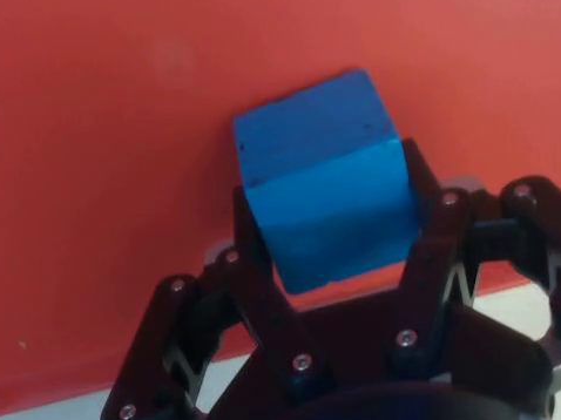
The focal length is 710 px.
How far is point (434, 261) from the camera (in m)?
0.154
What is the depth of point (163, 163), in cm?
27.7
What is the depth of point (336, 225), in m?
0.209
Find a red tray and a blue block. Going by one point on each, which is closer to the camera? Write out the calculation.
Red tray: pixel (29, 169), depth: about 27.7 cm
Blue block: pixel (328, 198), depth: about 20.5 cm
Depths: 20.5 < 27.7
Answer: blue block
